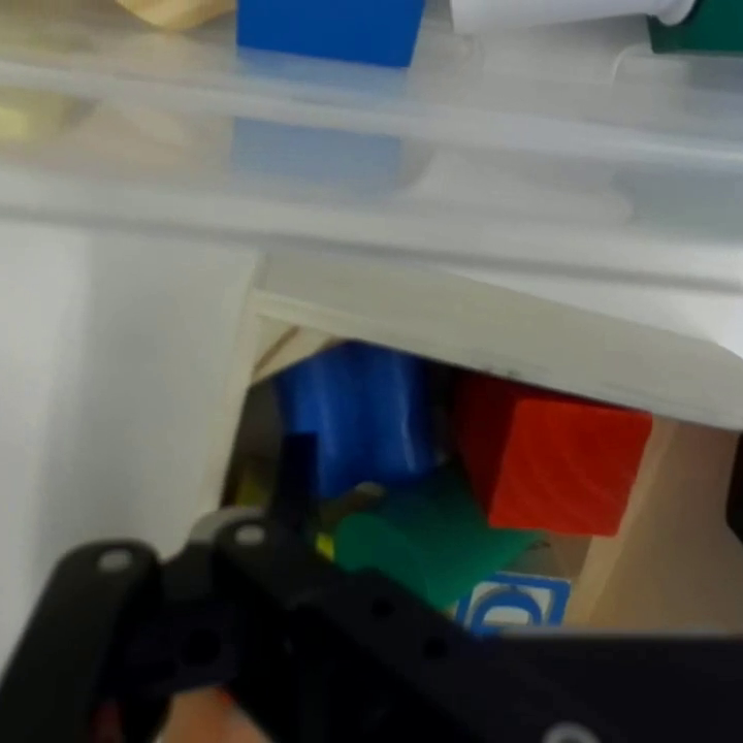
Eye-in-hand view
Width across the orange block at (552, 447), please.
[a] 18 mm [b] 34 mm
[b]
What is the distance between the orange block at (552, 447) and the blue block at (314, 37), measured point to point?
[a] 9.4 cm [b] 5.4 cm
[a]
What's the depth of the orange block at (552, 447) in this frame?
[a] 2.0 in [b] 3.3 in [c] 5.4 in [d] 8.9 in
[c]
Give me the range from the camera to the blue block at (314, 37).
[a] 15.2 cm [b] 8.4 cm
[a]
